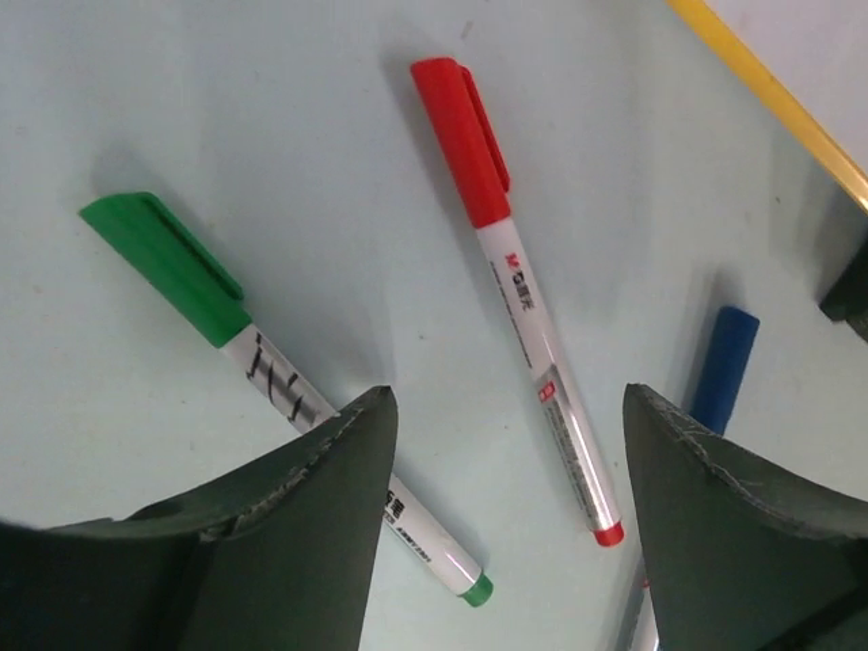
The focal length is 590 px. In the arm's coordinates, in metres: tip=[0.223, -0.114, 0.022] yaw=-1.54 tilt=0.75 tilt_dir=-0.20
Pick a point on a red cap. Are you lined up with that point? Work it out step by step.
Red cap: pixel (444, 80)
Spot straight below the gripper: (496, 386)
Error right in the picture: about -0.015 m
Error up in the picture: about 0.078 m
Picture right, in the arm's axes = (cos(yaw), sin(yaw)) = (cos(-1.54), sin(-1.54)) = (0.031, -1.000)
Picture up, in the arm's axes = (-sin(yaw), cos(yaw)) = (1.000, 0.031)
Move = error right * picture right + error up * picture up = -0.015 * (0.031, -1.000) + 0.078 * (1.000, 0.031) = (0.078, 0.017) m
Goal = tip + move = (0.223, -0.114) + (0.078, 0.017) = (0.301, -0.097) m
Length of the move = sqrt(0.078^2 + 0.017^2) = 0.080 m
Lined up (within 0.02 m)? 0.080 >= 0.02, so no
